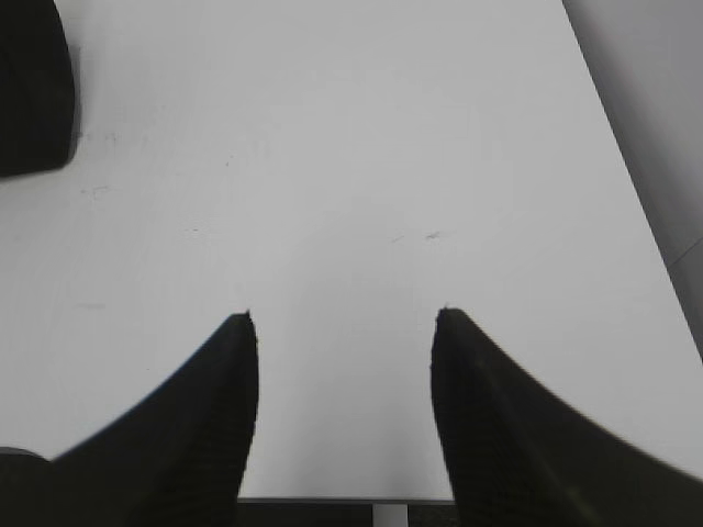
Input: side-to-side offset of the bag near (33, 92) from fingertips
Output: 21.3 centimetres to the left
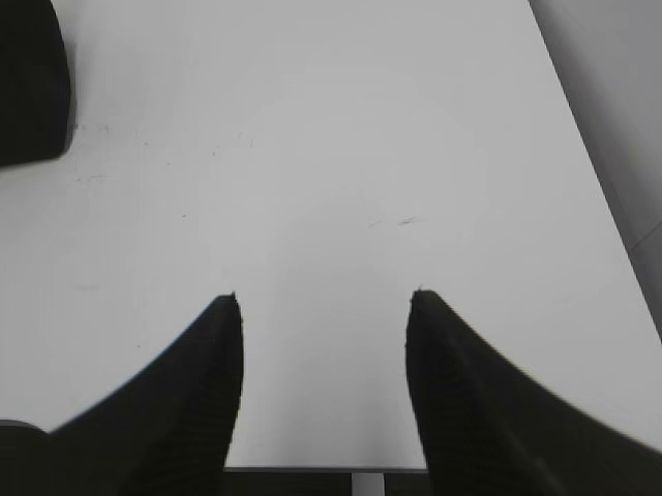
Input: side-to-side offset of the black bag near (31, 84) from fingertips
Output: 21.3 centimetres to the left
